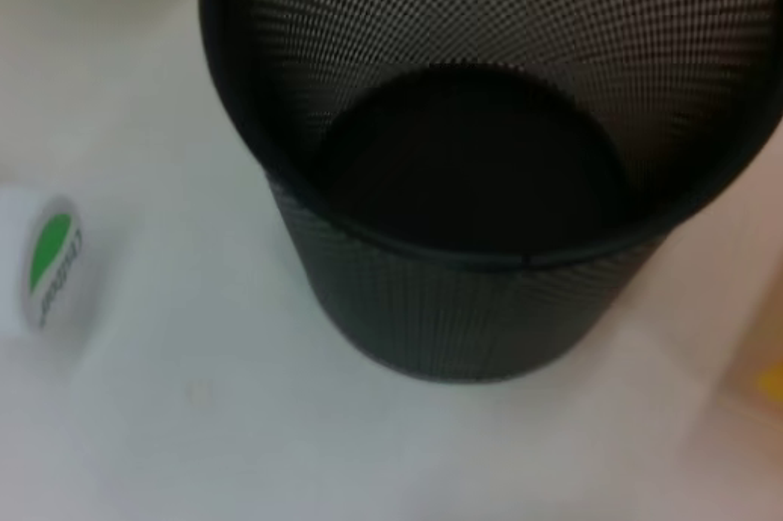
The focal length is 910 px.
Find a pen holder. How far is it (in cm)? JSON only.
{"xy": [501, 144], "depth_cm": 22.4}
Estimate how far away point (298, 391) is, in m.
0.218
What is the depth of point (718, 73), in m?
0.152
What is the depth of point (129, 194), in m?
0.235
